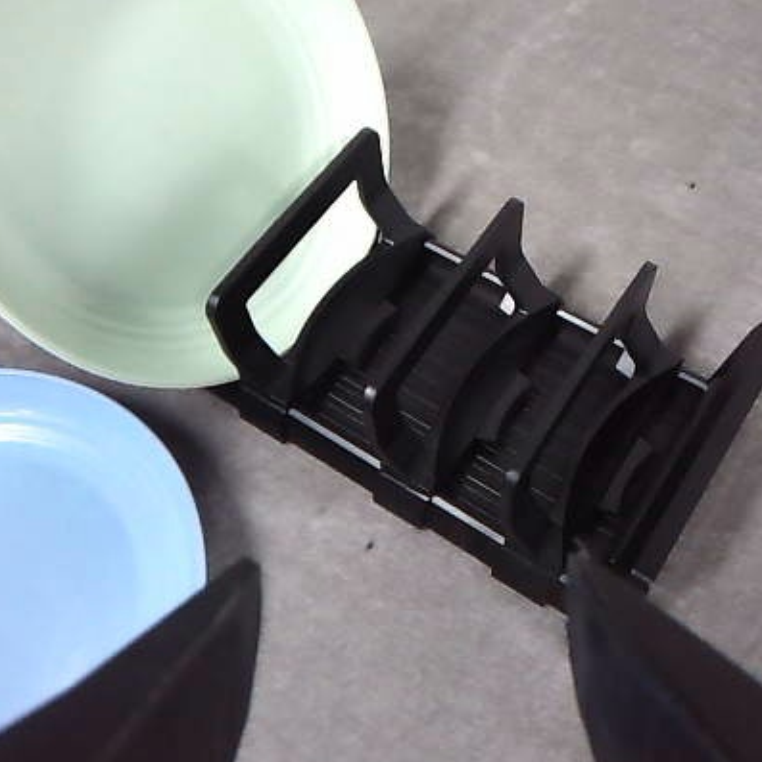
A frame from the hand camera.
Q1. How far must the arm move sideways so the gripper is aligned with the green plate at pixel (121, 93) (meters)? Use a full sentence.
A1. Measured left/right from the fingertips, the green plate at pixel (121, 93) sits 0.110 m left.

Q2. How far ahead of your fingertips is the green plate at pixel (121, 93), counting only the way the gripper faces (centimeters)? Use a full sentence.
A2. Depth-wise, along the approach, the green plate at pixel (121, 93) lies in front of the fingers by 24.6 cm.

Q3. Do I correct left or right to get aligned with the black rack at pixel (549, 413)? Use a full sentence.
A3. Relative to the gripper, the black rack at pixel (549, 413) is on the right.

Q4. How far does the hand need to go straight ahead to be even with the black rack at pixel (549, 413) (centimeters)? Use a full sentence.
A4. Counting only the direction the gripper points, the black rack at pixel (549, 413) is ahead of the jaw tips by 15.7 cm.

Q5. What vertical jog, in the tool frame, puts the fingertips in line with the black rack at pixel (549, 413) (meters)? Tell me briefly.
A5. Move the gripper 0.042 m down.

